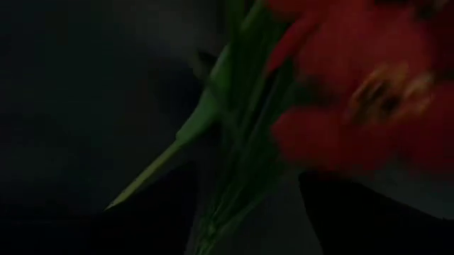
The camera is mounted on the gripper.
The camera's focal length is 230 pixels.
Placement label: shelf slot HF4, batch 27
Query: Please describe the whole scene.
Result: This is a very dark, slightly blurry view of a bunch of flowers with red blooms and green stems against a dark grey surface. The blooms are at the upper right, and the stems run down toward the bottom. Dark shapes at the bottom edge are probably the gripper's fingers.
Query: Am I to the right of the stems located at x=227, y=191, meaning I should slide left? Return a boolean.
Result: true
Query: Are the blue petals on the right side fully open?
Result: The petals on the right are red, not blue, and they look open.
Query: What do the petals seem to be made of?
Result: Possibly fabric, or real petals
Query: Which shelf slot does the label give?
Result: HF4
